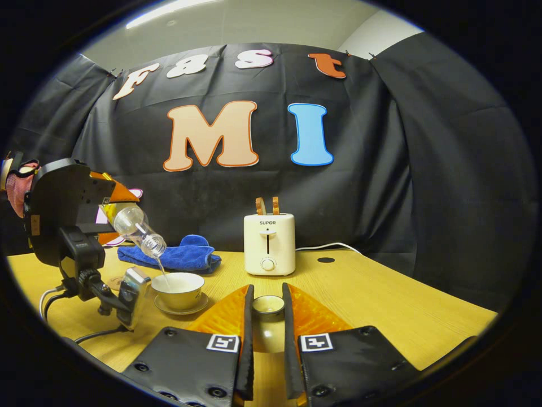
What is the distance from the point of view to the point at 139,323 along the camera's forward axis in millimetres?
155

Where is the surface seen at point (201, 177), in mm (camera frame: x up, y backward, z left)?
(114, -663, 270)

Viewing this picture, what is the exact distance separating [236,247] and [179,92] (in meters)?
0.874

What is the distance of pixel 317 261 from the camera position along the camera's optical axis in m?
0.528

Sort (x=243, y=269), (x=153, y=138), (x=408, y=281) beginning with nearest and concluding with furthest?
(x=408, y=281) < (x=243, y=269) < (x=153, y=138)

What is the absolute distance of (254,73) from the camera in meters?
0.675

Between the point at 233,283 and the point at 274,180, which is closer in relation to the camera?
the point at 233,283

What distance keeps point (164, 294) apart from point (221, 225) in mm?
506

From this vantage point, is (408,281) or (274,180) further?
(274,180)

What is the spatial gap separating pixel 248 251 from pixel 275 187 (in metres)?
0.326

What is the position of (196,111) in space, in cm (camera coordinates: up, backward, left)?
(45.2, -64.2, 31.7)

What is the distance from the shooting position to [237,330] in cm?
7.4

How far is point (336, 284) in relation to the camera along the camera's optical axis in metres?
0.335

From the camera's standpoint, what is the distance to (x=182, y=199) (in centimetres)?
67.2

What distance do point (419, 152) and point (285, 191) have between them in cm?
55.8

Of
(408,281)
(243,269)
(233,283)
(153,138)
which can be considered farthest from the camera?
(153,138)

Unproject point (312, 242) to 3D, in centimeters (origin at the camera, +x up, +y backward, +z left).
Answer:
(-16.9, -66.6, -15.9)

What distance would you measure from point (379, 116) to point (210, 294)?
0.920 metres

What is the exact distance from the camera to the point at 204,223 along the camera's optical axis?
698 mm

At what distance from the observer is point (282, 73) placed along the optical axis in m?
0.677

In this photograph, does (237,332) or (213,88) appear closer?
(237,332)

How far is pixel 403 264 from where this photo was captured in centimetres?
52.9
